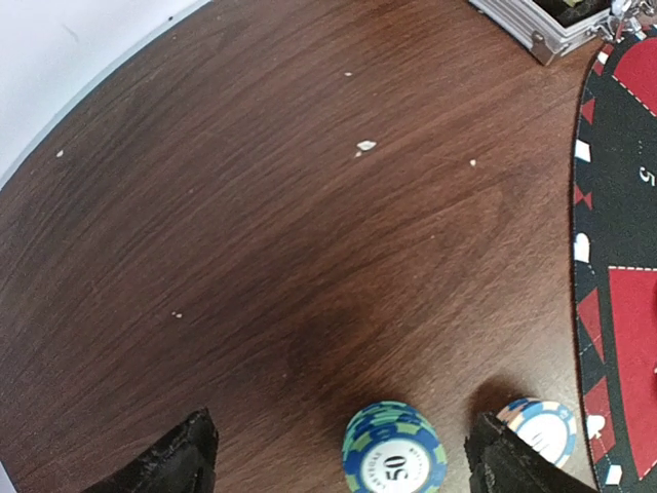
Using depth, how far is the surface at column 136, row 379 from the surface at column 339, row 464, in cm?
11.4

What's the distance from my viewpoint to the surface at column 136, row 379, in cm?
15.5

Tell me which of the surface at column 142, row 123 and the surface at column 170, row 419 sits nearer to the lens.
surface at column 170, row 419

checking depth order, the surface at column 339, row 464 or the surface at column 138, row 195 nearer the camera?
surface at column 339, row 464

